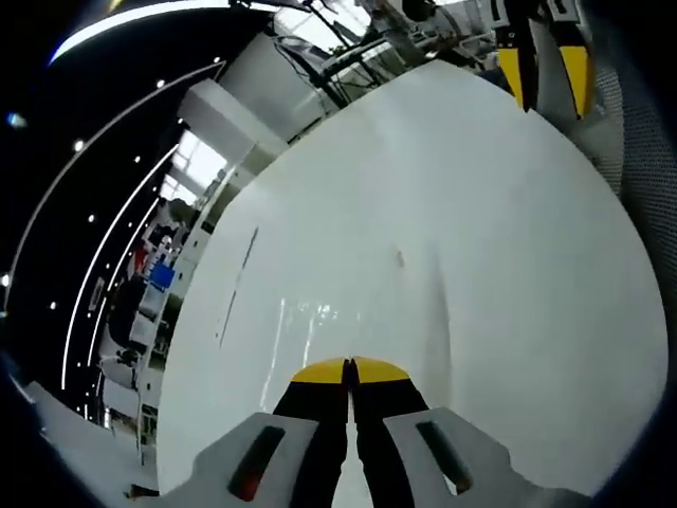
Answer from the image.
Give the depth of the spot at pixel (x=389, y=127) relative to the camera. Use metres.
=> 0.361
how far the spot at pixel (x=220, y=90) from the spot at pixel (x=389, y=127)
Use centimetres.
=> 511.4
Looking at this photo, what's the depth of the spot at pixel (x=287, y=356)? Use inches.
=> 9.2
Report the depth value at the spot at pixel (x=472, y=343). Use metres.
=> 0.127
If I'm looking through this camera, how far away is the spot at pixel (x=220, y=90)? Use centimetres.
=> 324.4
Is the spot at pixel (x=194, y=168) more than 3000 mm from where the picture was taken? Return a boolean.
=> True
